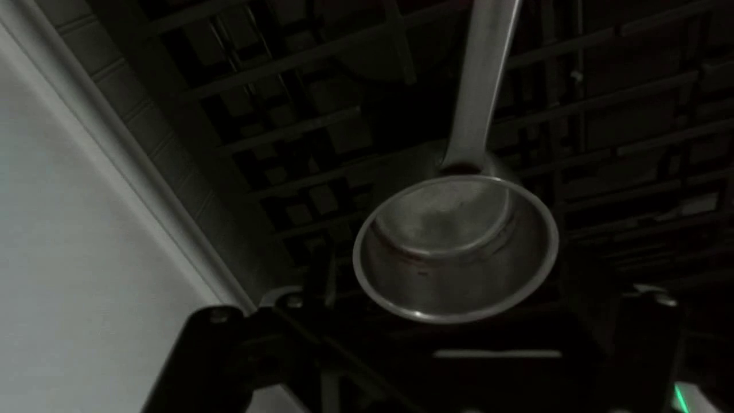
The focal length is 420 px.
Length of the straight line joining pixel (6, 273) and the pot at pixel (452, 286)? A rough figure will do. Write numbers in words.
Thirty-five centimetres
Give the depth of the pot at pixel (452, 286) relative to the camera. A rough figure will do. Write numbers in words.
Thirty-nine centimetres
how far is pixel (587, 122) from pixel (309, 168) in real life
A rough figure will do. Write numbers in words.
Twenty-five centimetres
